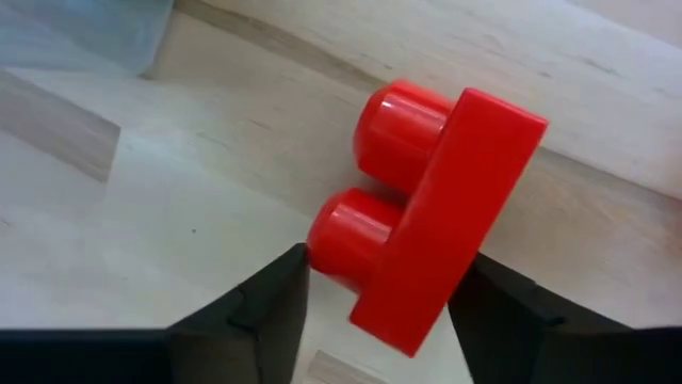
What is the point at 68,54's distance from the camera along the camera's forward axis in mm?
119

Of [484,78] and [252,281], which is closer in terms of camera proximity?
[252,281]

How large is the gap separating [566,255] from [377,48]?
85 millimetres

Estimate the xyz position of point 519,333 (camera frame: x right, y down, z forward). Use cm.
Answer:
(3.3, 2.6, 6.5)

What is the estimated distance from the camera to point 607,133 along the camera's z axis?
3.82 inches

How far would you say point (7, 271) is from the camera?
0.140 m

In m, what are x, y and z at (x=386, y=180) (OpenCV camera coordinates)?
(0.012, -0.004, 0.096)

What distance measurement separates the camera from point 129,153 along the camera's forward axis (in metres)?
0.122

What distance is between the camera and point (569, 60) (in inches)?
3.76

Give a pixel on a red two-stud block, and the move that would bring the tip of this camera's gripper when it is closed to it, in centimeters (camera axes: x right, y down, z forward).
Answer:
(432, 214), offset (1.1, -1.4, -2.9)

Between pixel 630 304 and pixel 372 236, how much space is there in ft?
0.275

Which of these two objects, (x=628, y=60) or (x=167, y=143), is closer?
(x=628, y=60)

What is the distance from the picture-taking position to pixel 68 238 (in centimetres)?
13.2

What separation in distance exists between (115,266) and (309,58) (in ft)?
0.350

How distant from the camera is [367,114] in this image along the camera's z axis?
9.1cm

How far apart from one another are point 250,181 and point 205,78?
0.121 feet

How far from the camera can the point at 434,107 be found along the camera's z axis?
3.47 inches
